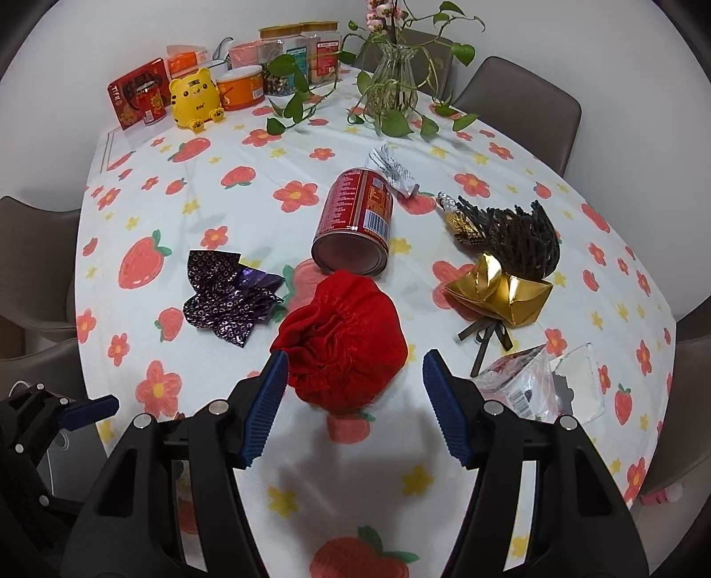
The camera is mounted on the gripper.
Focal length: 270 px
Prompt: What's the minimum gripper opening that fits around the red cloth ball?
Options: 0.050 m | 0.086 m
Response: 0.086 m

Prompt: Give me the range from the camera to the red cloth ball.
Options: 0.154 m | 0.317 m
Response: 0.154 m

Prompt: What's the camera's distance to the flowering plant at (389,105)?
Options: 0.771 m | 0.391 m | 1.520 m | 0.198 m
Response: 0.391 m

